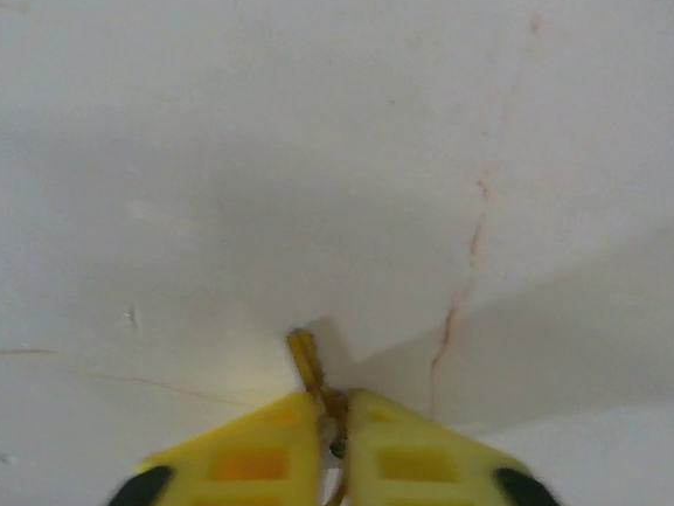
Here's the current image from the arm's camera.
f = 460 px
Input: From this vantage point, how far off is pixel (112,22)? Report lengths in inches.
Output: It's about 2.6 inches away.
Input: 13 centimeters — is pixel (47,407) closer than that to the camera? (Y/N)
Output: Y
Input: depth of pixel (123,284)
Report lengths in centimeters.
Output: The depth is 8.3 centimeters.
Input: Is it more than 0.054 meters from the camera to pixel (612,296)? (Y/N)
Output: Y
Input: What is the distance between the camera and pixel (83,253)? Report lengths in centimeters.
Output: That's 8.0 centimeters.
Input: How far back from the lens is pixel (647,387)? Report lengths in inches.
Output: Roughly 3.6 inches.
